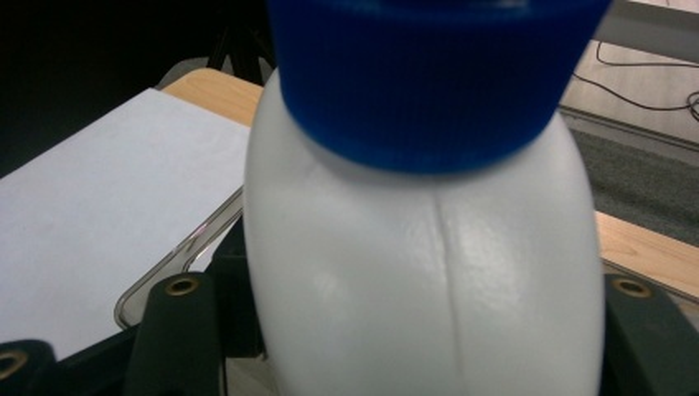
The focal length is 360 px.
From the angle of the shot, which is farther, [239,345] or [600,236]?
[600,236]

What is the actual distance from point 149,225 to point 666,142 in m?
1.674

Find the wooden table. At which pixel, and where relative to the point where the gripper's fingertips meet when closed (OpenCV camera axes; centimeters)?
(643, 248), offset (23.8, 3.3, 18.4)

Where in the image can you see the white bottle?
(421,279)

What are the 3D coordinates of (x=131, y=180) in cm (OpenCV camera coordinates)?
(-19.7, -1.6, 32.4)

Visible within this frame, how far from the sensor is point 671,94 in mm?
1483

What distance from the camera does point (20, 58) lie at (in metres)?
0.933

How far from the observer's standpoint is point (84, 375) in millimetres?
68

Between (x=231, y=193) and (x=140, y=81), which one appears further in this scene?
(x=140, y=81)

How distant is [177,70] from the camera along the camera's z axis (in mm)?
1387

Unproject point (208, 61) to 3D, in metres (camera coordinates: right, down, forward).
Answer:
(-0.533, -0.523, 1.361)

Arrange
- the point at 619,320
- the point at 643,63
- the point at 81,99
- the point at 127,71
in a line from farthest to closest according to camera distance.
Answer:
the point at 643,63 > the point at 127,71 > the point at 81,99 > the point at 619,320

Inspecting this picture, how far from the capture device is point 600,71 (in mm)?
1589

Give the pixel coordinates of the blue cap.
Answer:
(437,75)

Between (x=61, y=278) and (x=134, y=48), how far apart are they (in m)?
1.192

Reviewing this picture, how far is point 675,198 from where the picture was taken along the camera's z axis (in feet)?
3.715

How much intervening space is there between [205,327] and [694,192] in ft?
5.177

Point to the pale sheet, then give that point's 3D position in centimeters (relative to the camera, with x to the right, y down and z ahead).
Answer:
(91, 190), at (-22.8, -0.7, 31.6)

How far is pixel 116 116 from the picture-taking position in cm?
38.2

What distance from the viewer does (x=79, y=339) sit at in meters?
0.233

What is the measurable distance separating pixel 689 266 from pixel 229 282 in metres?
0.365
